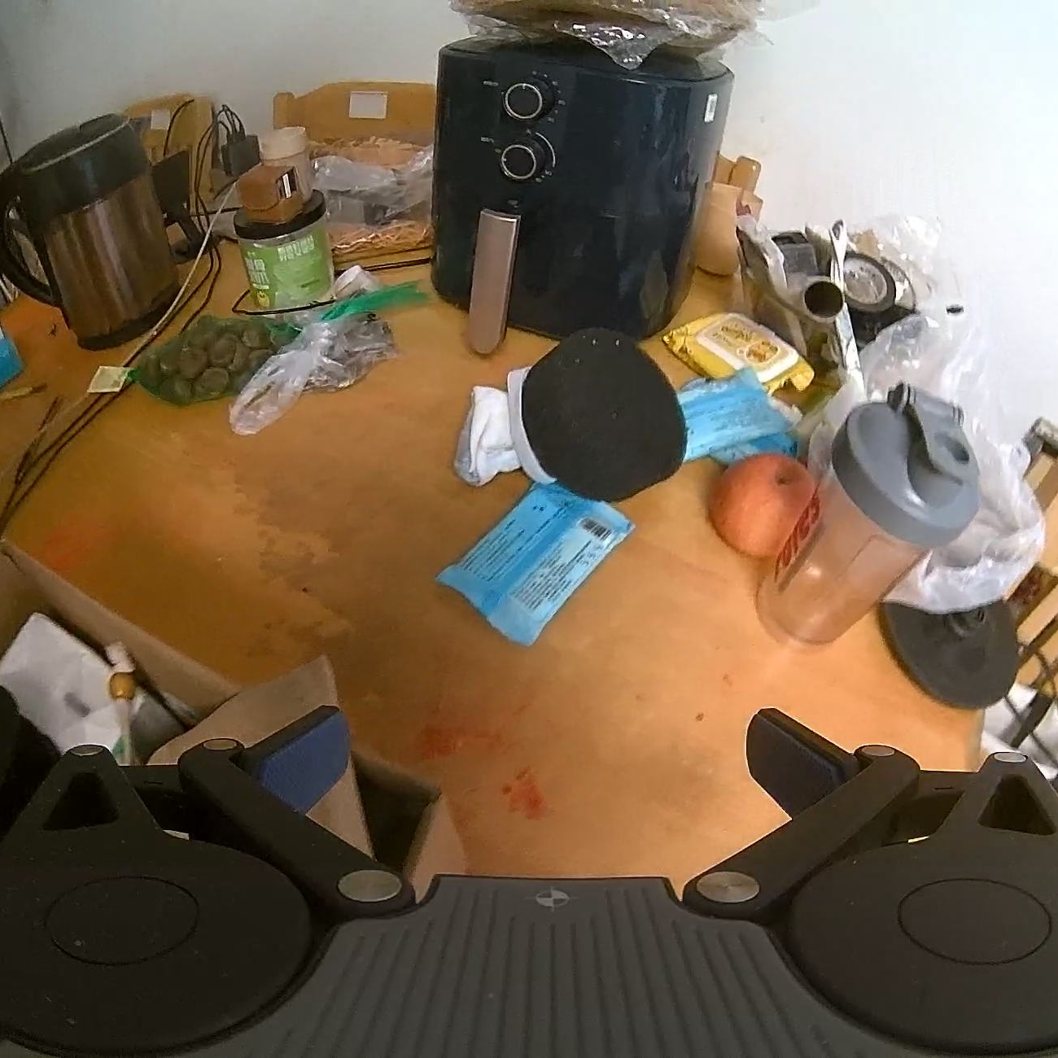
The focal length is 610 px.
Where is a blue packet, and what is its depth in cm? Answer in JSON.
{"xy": [535, 561], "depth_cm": 40.2}
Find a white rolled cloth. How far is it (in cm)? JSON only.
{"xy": [491, 435], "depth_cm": 42.4}
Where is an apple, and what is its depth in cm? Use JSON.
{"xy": [759, 501], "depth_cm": 40.0}
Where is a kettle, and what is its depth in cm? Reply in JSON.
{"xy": [96, 228], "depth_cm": 42.0}
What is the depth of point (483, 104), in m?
0.375
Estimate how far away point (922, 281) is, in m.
0.505
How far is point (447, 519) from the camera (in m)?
0.432
